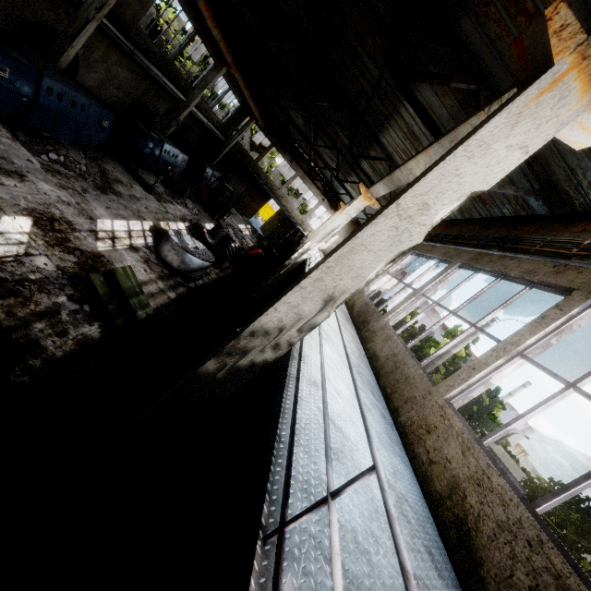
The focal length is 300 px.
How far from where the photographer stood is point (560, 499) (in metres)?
2.84

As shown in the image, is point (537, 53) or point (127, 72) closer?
point (537, 53)

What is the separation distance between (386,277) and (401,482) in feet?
32.6

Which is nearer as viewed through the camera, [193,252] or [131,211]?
[193,252]

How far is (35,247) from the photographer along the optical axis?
6.92 meters

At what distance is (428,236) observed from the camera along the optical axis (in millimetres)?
11727

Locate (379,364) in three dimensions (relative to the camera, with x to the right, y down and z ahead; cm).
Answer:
(196, 162, 695)

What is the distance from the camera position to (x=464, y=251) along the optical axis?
28.1 feet

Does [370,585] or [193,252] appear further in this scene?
[193,252]

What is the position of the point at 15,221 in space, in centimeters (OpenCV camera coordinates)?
(-660, -175, 696)

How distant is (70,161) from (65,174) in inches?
33.3

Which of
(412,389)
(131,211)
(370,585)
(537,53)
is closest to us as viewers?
(370,585)

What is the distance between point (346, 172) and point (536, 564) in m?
22.6

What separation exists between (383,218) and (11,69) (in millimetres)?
12306

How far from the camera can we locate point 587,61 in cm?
244

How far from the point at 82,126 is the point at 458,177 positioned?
1443 cm

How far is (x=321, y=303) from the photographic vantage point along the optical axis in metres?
3.03

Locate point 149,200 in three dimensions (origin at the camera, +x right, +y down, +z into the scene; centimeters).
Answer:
(-712, -461, 1438)

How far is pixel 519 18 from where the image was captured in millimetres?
4555

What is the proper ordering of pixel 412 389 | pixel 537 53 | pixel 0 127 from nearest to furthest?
pixel 537 53, pixel 412 389, pixel 0 127

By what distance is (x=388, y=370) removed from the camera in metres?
6.46

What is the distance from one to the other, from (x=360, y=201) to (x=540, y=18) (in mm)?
9972

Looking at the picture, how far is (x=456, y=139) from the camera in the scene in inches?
188
